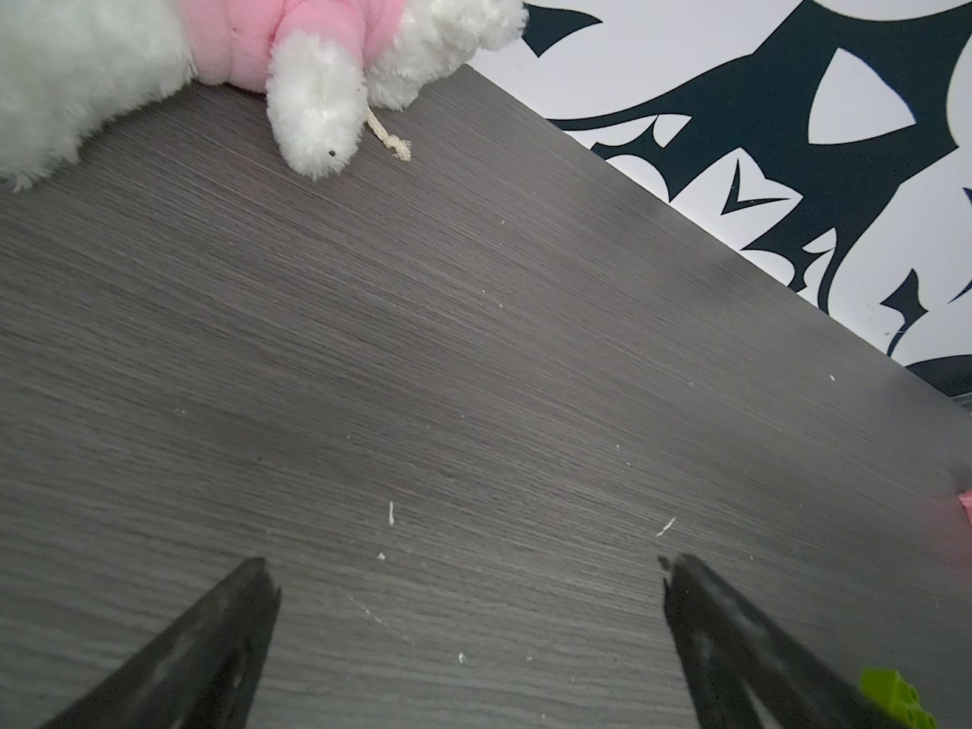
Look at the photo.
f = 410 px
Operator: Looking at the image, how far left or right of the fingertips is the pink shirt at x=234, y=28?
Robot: For the pink shirt at x=234, y=28: 4.3 in left.
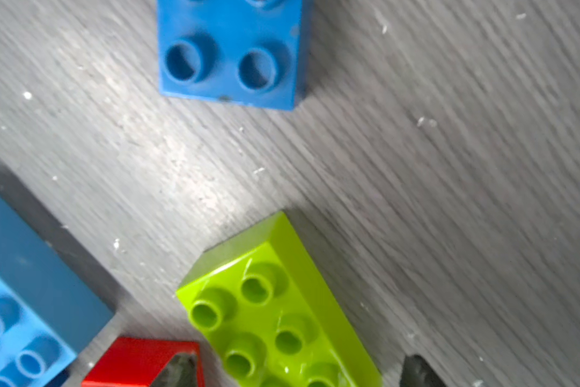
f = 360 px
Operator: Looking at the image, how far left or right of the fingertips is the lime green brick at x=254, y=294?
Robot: For the lime green brick at x=254, y=294: 0.6 in left.
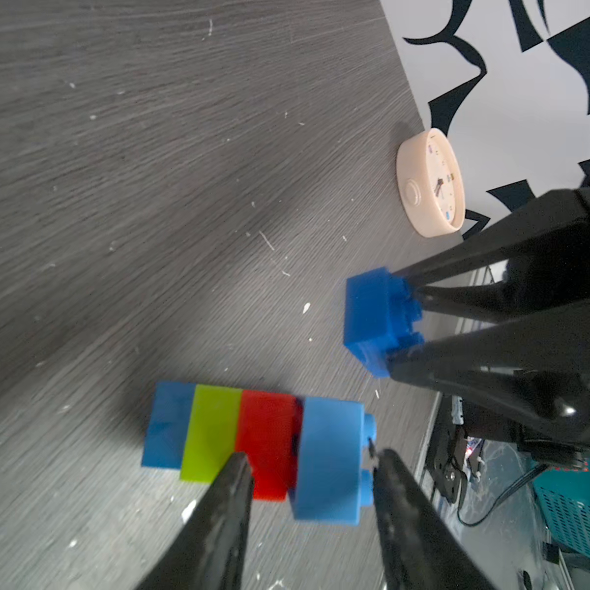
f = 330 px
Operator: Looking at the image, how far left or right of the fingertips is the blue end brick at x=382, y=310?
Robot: For the blue end brick at x=382, y=310: 1.0 in right.
